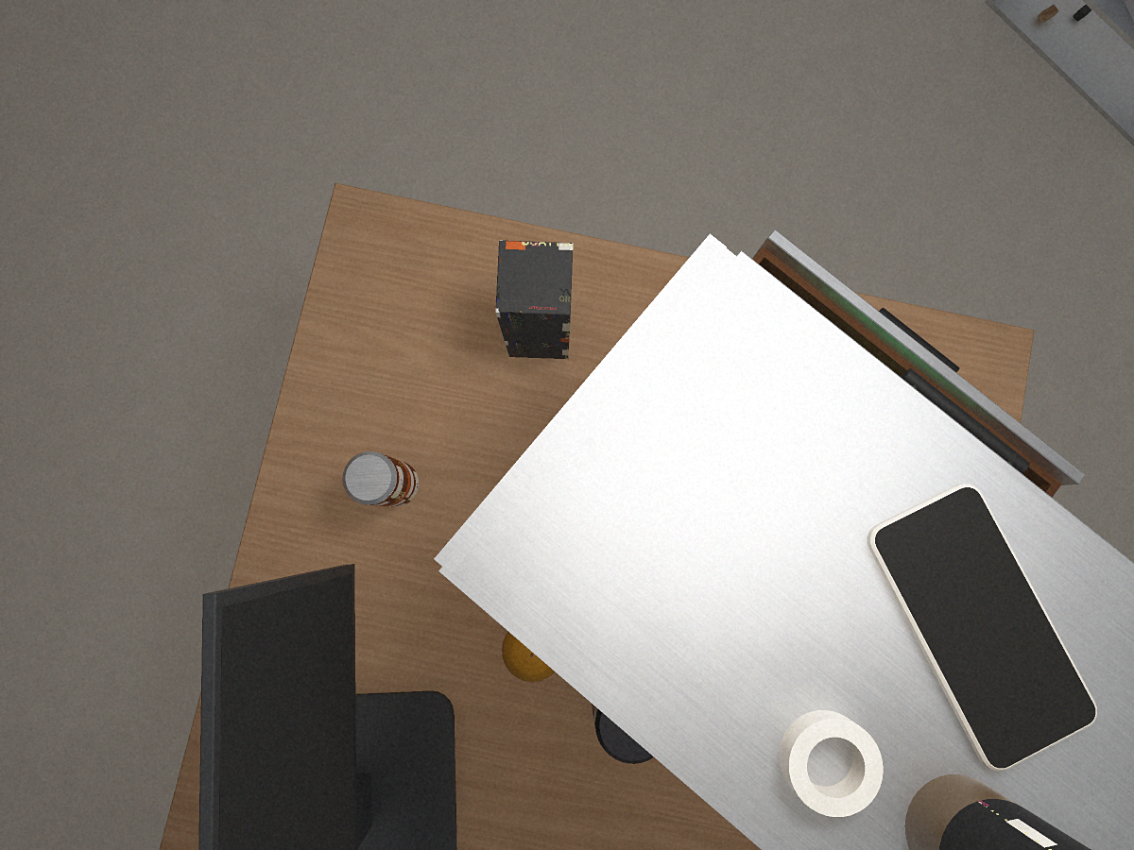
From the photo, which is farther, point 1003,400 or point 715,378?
point 1003,400

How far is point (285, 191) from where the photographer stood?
1.913 m

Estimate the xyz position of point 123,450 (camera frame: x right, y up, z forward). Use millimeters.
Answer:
(-1038, -61, 1833)

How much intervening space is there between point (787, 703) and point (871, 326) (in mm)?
472

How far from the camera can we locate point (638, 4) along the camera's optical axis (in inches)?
77.99

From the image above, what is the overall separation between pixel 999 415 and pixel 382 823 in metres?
0.772

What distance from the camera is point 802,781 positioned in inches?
16.85

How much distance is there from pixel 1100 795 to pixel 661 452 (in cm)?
31.6

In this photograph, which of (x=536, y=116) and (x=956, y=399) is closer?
(x=956, y=399)

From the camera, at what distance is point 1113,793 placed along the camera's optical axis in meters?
0.447

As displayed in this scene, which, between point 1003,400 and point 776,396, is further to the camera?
point 1003,400

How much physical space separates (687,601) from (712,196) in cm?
163.2

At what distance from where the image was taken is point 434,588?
890 millimetres

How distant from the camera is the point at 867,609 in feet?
1.503

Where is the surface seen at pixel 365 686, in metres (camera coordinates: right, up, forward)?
(-0.226, -0.292, 0.876)

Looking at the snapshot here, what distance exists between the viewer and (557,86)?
76.87 inches

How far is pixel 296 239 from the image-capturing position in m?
1.899
